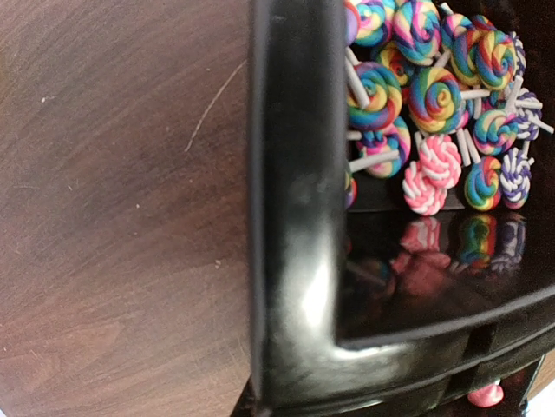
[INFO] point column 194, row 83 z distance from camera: 12.4cm
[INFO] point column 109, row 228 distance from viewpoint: 13.5cm
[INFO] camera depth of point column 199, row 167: 13.2cm
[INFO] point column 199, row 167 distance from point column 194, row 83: 4.1cm
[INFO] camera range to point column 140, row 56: 12.0cm
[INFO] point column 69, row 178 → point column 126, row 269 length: 6.0cm
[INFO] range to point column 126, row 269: 13.9cm
